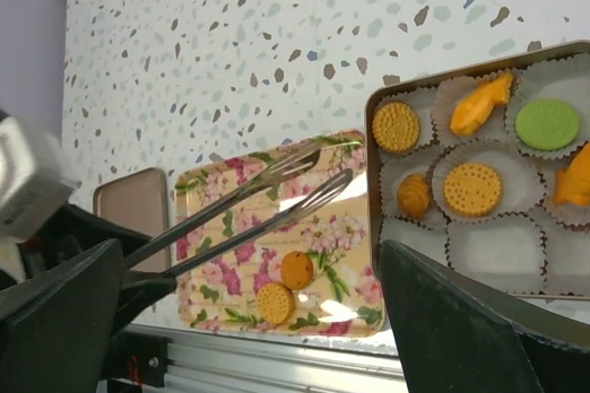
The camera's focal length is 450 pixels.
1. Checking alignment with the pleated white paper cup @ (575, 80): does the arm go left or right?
right
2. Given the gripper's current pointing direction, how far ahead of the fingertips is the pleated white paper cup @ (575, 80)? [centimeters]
21.2
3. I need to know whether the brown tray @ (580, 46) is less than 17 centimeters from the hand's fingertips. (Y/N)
N
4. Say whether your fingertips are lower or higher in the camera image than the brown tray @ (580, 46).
lower
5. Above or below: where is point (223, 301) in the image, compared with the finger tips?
below
